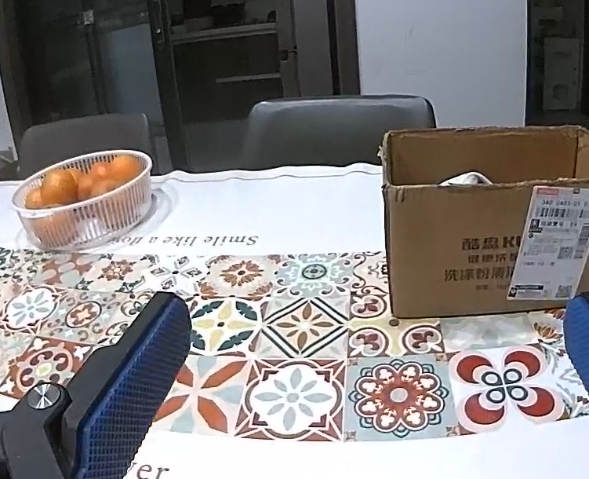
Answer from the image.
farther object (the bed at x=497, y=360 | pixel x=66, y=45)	No bed visible
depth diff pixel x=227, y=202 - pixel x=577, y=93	-240 cm
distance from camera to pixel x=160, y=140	196 cm
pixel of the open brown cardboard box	x=504, y=224
